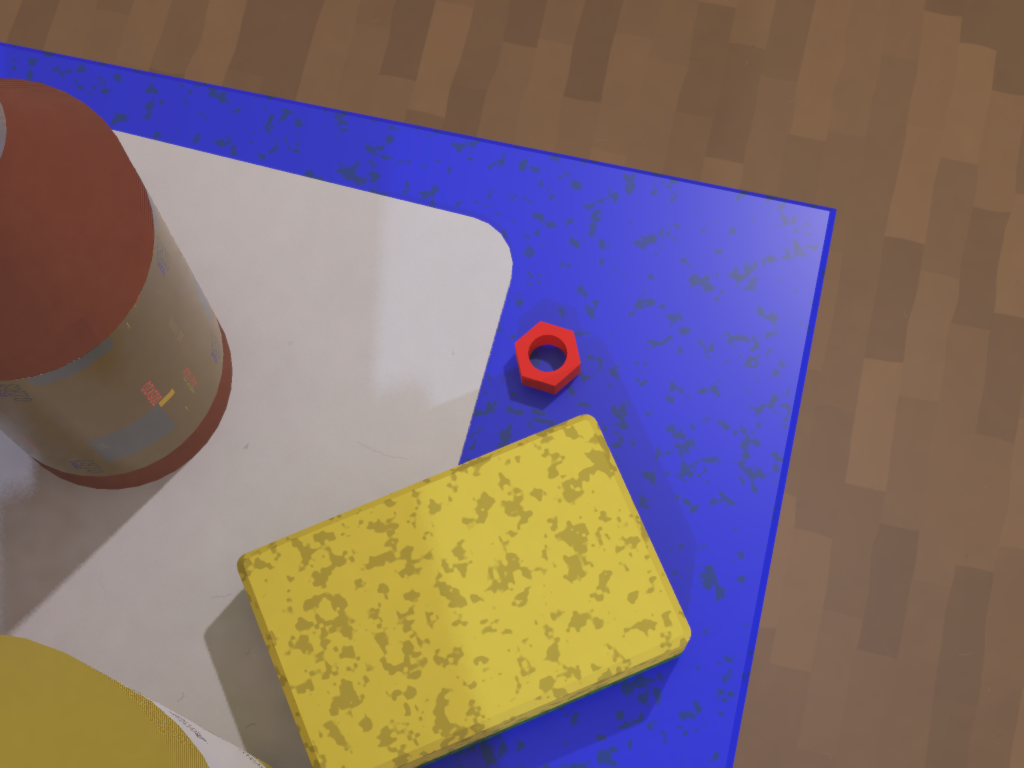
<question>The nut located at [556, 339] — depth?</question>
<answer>478 millimeters</answer>
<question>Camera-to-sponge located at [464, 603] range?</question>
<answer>436 millimeters</answer>
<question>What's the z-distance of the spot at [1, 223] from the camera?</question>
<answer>340 millimeters</answer>
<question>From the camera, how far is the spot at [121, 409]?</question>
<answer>415 millimeters</answer>
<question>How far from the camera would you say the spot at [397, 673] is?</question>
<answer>431 millimeters</answer>
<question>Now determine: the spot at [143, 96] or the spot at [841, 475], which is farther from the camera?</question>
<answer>the spot at [841, 475]</answer>
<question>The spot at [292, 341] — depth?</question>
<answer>483 millimeters</answer>
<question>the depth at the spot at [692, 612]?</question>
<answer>462 millimeters</answer>
